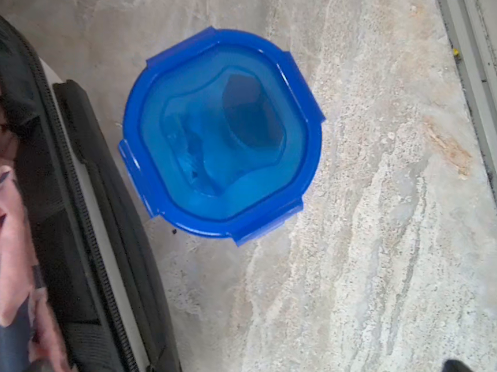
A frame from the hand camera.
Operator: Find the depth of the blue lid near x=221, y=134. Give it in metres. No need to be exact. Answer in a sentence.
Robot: The camera is separated from the blue lid near x=221, y=134 by 0.19 metres.
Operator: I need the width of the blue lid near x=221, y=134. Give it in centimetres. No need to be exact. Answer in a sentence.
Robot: The breadth of the blue lid near x=221, y=134 is about 9 centimetres.
